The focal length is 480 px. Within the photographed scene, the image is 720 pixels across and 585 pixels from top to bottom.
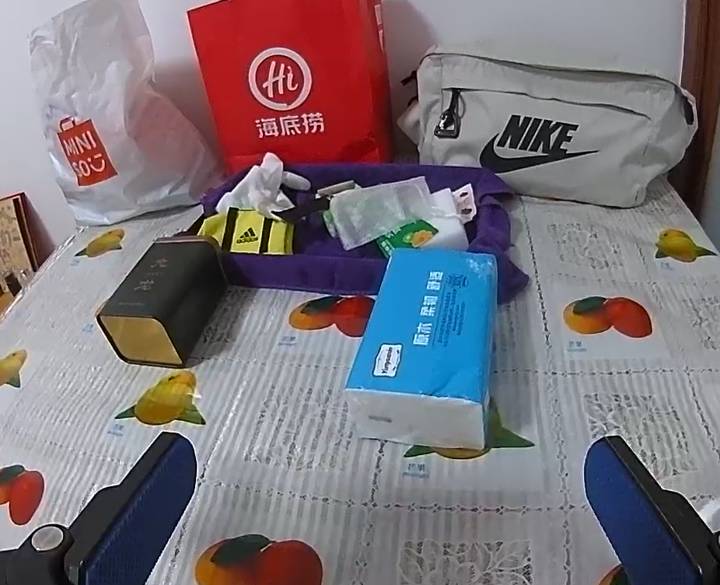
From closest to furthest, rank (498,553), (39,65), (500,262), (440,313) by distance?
1. (498,553)
2. (440,313)
3. (500,262)
4. (39,65)

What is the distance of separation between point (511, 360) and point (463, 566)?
17.3 centimetres

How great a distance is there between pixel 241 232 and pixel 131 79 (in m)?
0.26

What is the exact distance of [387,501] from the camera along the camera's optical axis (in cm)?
28.4

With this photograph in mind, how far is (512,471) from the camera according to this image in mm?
286

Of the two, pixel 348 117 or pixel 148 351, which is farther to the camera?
pixel 348 117

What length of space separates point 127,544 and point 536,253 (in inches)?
18.17

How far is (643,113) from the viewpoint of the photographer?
471 mm

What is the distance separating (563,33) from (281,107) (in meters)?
0.42

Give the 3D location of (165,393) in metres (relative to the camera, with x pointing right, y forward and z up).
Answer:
(-0.170, 0.385, -0.086)

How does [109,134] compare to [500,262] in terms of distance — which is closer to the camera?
[500,262]

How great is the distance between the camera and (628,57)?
58.6 cm

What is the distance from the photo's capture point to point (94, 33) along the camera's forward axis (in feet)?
1.52

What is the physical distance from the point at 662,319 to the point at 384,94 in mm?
451

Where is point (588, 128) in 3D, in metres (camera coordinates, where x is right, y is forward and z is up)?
(0.265, 0.491, 0.194)

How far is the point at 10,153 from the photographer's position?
0.79 m

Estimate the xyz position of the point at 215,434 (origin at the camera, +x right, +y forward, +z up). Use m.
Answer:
(-0.112, 0.344, -0.108)

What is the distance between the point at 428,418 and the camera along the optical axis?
29.5 cm

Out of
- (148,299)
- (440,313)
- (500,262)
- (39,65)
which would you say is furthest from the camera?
(39,65)

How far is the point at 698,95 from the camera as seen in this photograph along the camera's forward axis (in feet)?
1.84

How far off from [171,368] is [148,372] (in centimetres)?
2.5

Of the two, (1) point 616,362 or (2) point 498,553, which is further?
(1) point 616,362

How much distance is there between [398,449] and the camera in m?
0.31
